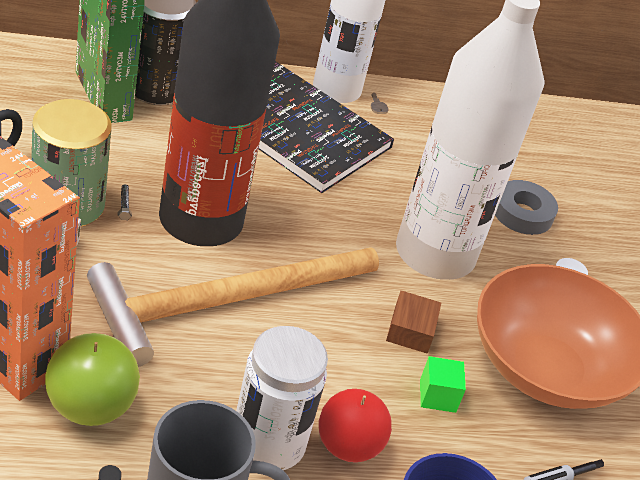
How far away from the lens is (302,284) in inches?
46.66

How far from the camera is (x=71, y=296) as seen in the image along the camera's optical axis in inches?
39.61

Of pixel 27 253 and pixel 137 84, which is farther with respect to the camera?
pixel 137 84

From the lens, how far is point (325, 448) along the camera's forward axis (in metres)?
1.06

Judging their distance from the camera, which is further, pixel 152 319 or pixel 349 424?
pixel 152 319

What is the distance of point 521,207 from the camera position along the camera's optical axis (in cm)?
132.6

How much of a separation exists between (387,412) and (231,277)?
217mm

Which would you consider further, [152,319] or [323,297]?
[323,297]

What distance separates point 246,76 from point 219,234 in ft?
0.64

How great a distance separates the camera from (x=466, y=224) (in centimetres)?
119.5

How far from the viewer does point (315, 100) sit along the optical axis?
1408 millimetres

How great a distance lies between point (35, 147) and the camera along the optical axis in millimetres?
1146

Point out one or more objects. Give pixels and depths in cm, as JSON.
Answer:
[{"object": "jar", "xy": [283, 393], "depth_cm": 96.0}, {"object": "bolt", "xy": [124, 209], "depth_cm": 121.6}]

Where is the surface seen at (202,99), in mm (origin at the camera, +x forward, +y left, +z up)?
(1096, 107, 128)

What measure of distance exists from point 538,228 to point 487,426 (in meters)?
0.29

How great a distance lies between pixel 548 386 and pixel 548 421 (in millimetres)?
40

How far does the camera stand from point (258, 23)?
3.484 feet

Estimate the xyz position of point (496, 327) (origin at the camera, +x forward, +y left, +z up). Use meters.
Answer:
(1.189, -0.174, -0.086)
